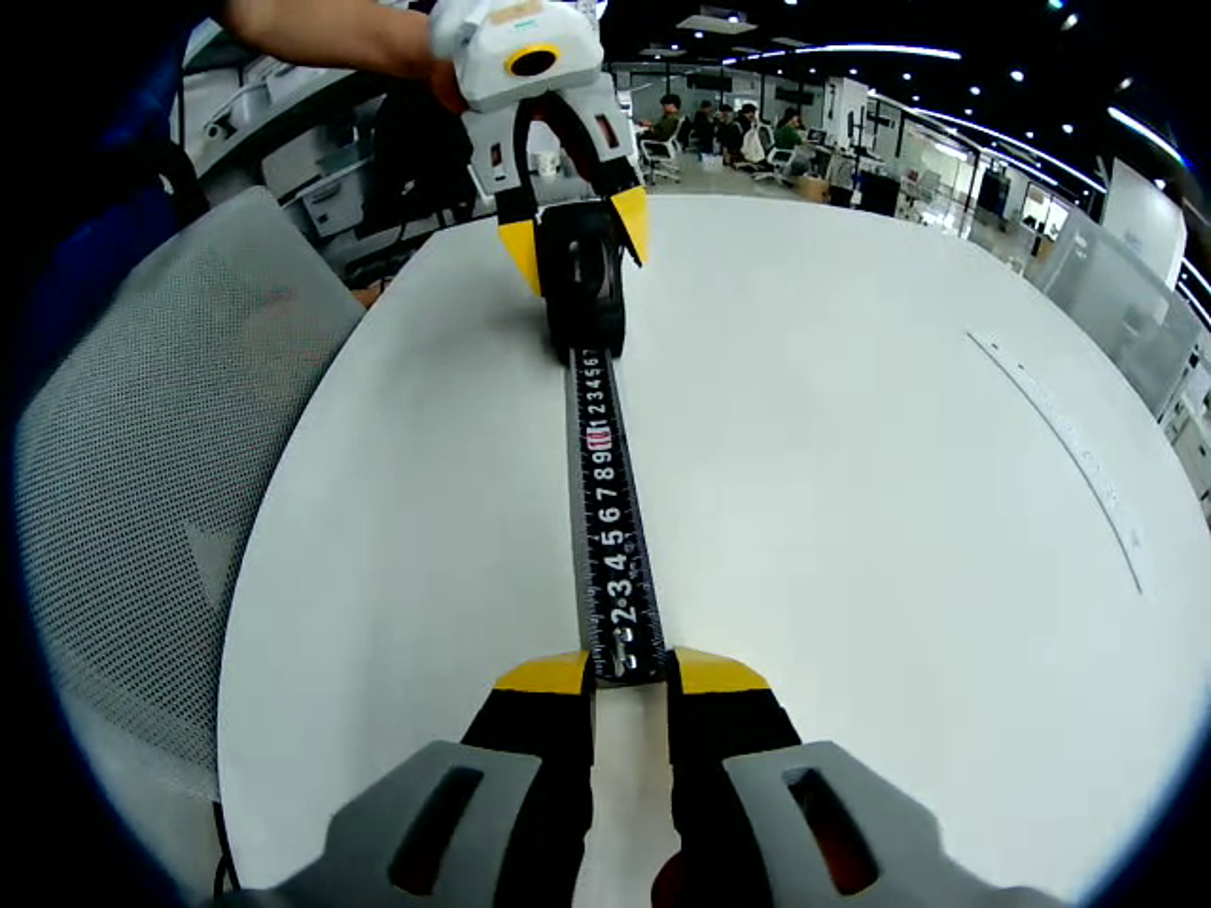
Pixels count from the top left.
Q: To pick up the numbered blade near <625, 634>, how wide is it across?
A: 1.0 inches
Q: please estimate depth for the numbered blade near <625, 634>
A. 2.2 inches
B. 4.5 inches
A: B
